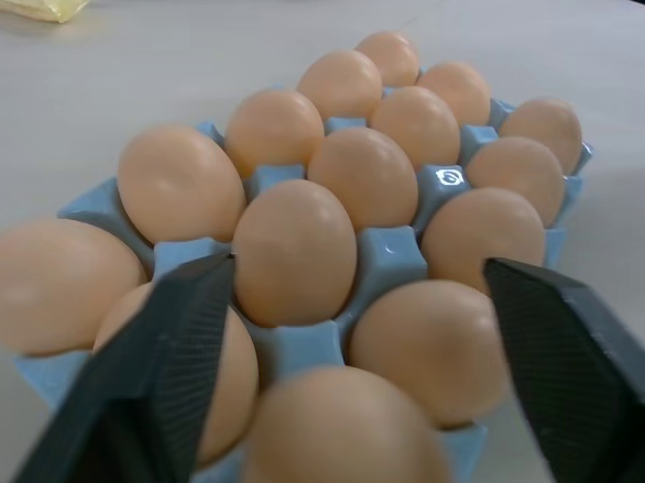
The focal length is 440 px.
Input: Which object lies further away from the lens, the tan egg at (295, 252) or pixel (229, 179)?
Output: pixel (229, 179)
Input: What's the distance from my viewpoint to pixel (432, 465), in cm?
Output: 8.7 centimeters
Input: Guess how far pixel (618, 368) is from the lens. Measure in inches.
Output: 2.4 inches
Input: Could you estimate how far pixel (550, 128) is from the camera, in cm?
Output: 19.1 centimeters
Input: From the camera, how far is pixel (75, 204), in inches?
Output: 5.8 inches
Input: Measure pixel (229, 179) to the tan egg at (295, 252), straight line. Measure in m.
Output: 0.043 meters
